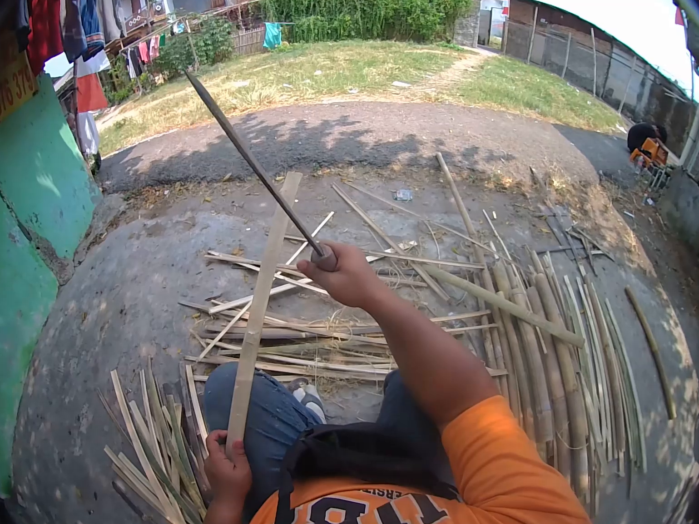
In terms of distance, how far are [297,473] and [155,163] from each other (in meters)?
2.11

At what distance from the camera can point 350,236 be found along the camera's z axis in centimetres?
123.8

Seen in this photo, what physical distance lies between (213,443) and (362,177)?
4.616 feet

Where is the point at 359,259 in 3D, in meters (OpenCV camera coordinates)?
(0.015, -0.003, 0.396)

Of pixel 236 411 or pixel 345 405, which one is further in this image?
pixel 345 405

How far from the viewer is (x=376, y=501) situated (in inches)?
10.24

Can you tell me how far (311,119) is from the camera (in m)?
1.85

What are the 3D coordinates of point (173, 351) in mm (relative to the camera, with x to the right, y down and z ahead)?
(-653, 328, 847)

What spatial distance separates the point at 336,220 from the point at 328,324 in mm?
559

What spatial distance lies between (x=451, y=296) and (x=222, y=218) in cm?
114.4

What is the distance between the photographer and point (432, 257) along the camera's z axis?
1.16 metres

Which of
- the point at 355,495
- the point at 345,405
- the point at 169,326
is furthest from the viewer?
the point at 169,326

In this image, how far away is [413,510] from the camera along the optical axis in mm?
211

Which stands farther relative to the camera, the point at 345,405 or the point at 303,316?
the point at 303,316

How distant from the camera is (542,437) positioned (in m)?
0.63

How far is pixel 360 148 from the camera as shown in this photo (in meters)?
1.59

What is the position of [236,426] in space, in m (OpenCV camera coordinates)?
(-0.184, 0.264, 0.367)

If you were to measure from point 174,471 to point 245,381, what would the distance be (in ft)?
2.04

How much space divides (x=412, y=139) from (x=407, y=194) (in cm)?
49.4

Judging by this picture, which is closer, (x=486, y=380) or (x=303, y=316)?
(x=486, y=380)

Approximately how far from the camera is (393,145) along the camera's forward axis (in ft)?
5.29

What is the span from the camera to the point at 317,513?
242 mm

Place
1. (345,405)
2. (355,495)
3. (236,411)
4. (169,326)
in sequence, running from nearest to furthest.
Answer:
(355,495) < (236,411) < (345,405) < (169,326)
